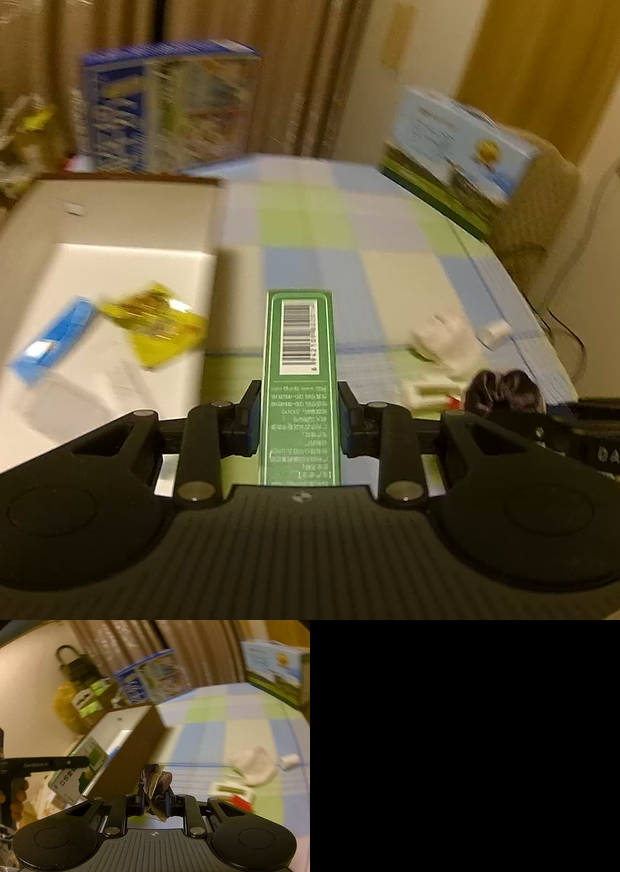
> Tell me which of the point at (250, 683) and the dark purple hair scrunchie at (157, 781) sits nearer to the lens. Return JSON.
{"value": "dark purple hair scrunchie at (157, 781)"}
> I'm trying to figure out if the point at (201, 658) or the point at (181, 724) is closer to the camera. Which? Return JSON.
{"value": "point at (181, 724)"}
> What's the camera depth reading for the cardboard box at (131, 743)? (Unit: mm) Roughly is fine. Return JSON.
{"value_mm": 357}
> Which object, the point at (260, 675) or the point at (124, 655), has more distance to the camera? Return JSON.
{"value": "point at (124, 655)"}
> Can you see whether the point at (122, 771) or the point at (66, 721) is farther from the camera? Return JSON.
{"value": "point at (66, 721)"}
